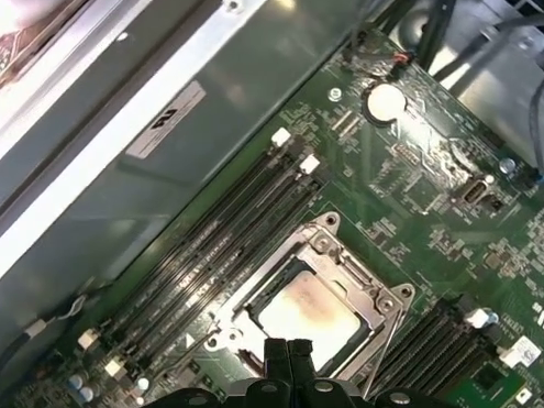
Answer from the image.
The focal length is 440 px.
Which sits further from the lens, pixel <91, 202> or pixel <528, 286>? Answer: Pixel <528, 286>.
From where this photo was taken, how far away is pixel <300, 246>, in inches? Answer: 9.3 in.
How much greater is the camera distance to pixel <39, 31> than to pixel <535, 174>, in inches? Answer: 1.7 in.
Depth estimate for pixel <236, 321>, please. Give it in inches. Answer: 9.2 in.
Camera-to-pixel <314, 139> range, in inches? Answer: 9.5 in.
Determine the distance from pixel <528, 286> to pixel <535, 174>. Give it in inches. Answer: 2.4 in.
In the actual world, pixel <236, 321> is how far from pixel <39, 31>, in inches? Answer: 8.5 in.
